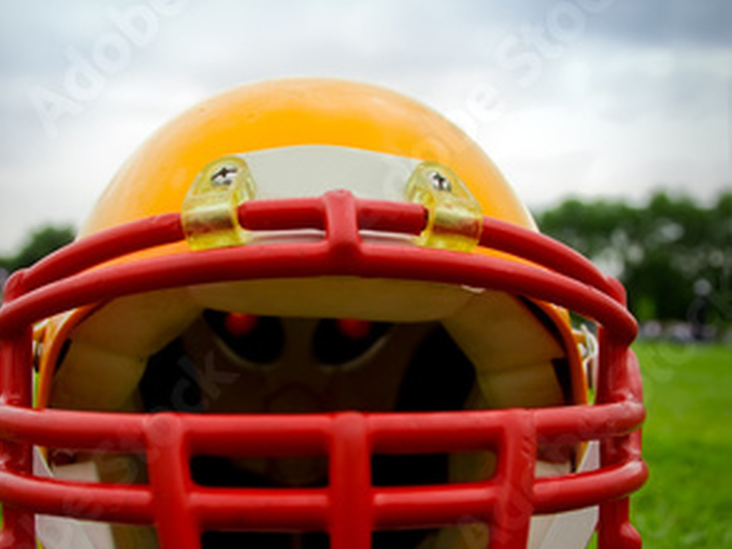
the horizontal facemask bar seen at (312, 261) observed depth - 37 cm
